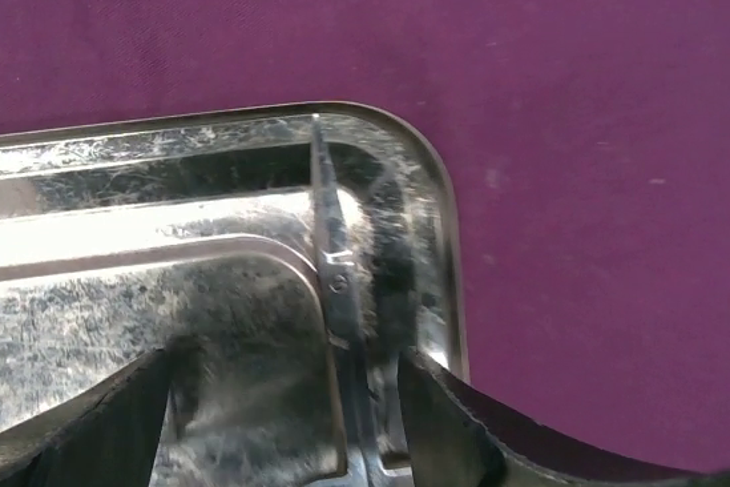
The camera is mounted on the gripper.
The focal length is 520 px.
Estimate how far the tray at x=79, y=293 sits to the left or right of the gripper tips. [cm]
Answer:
Left 6.0 cm
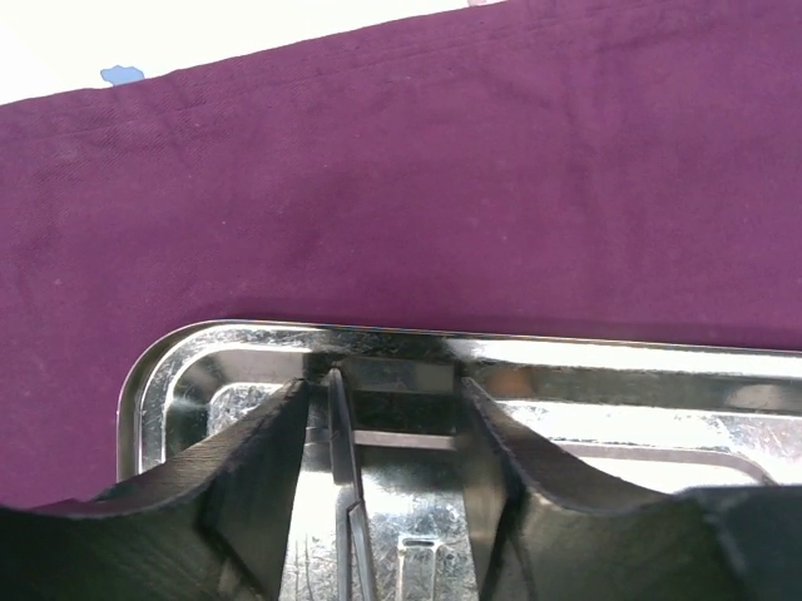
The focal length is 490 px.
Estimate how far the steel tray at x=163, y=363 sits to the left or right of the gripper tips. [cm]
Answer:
Left 6.9 cm
